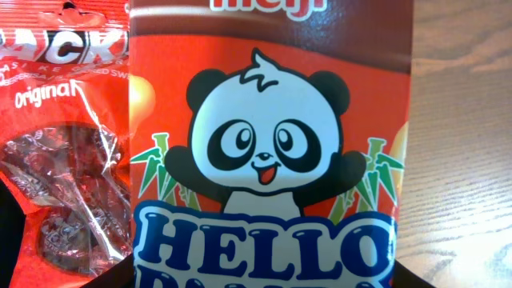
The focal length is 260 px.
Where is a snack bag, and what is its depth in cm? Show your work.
Location: (269, 82)
Opposite edges: (130, 143), (405, 143)
Size in pixels = 405 - 130 = 275 px
True size ≈ 5.9 cm
Distance = focal length * true size / size in pixels = 260 * 5.9 / 275 = 5.6 cm
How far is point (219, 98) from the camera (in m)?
0.06
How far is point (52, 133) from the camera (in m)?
0.11
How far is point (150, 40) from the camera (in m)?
0.06
